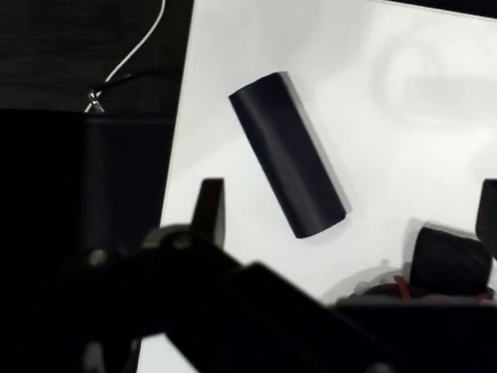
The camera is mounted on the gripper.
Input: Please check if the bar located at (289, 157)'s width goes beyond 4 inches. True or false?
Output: False
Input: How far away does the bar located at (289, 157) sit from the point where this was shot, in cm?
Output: It's about 47.8 centimeters away.
